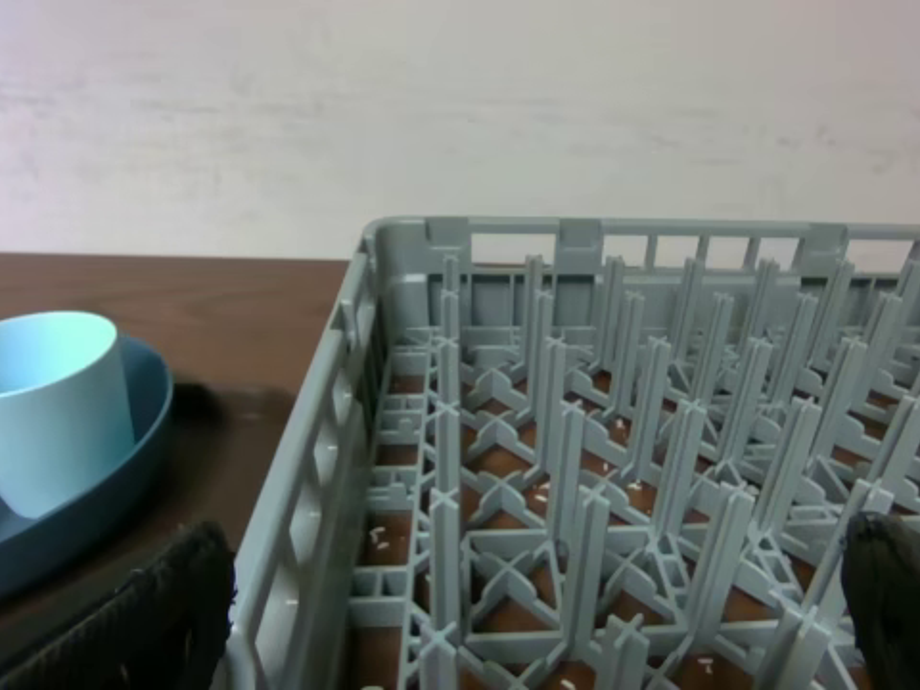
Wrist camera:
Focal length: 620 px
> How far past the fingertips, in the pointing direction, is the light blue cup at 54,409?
15.9 cm.
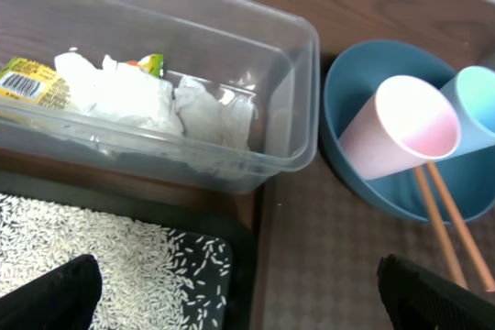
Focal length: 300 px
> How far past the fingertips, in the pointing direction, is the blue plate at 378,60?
28.4 cm.
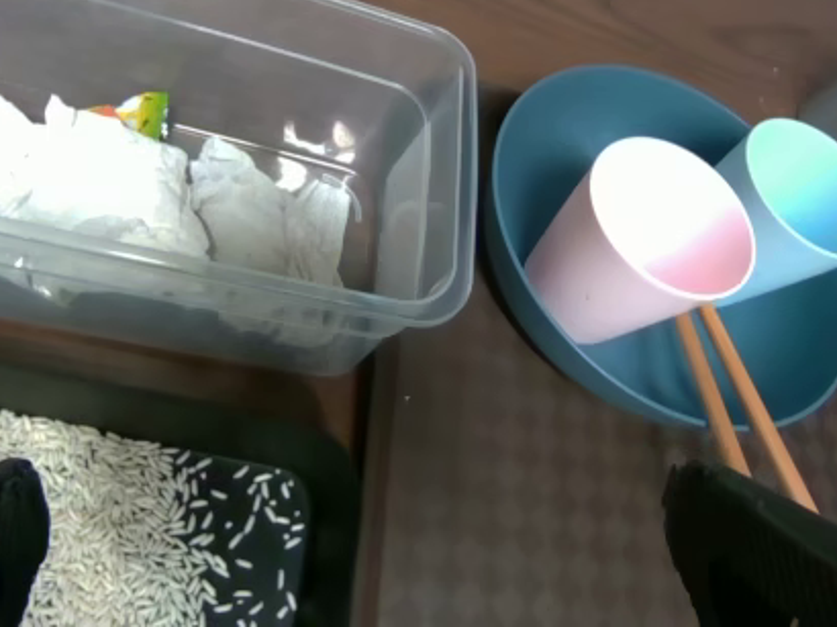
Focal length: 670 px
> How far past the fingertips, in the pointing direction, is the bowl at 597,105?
30.6 cm.
